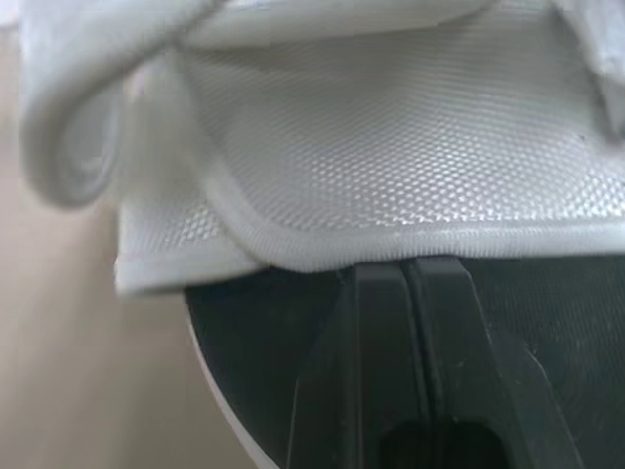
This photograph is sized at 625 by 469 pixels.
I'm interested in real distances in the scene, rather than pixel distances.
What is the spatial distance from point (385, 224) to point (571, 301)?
0.121ft

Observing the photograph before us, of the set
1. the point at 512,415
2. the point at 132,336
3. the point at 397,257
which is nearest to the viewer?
the point at 512,415

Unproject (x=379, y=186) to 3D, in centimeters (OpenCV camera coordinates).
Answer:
(1.2, -0.9, 9.3)

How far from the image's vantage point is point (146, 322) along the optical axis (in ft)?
0.41

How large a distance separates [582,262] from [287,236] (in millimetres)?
55

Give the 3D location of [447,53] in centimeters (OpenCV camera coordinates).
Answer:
(2.8, -3.7, 10.4)

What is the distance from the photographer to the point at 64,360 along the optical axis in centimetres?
13.1

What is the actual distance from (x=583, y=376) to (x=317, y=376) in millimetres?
51

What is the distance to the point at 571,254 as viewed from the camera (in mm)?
92

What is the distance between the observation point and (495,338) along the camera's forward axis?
65 mm

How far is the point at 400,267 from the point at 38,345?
0.346ft

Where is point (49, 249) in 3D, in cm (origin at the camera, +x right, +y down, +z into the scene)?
(-7.7, 0.5, 15.7)

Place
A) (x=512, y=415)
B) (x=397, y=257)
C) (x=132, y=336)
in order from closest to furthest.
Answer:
(x=512, y=415)
(x=397, y=257)
(x=132, y=336)

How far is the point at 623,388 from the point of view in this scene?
84 mm

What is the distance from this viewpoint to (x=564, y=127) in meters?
0.10

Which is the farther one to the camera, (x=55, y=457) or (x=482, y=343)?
(x=55, y=457)

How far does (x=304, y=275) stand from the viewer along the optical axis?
0.10 m

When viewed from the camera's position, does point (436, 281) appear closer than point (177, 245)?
Yes

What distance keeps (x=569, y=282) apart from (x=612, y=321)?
1.1cm

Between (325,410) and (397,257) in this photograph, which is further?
(397,257)

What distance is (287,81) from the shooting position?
10.9cm

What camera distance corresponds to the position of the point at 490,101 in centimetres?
10.1

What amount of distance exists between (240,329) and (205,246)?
17mm
